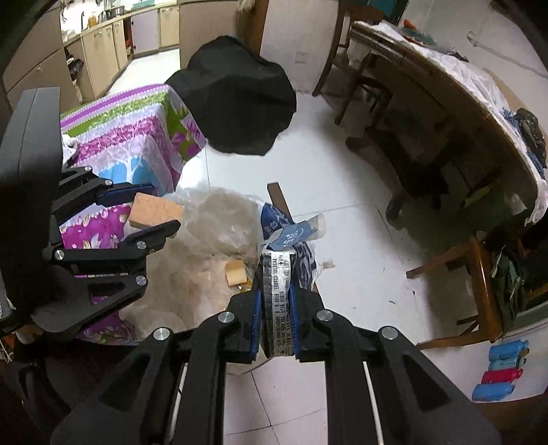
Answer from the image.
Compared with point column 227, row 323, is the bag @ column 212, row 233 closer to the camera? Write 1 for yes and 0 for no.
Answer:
0
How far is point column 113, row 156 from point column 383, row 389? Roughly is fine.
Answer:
16in
